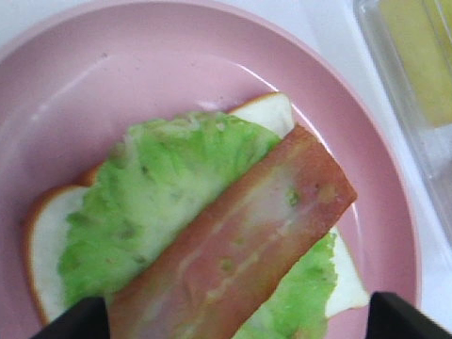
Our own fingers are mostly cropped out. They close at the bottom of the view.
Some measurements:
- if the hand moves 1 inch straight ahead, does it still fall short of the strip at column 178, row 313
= yes
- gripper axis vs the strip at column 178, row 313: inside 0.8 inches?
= no
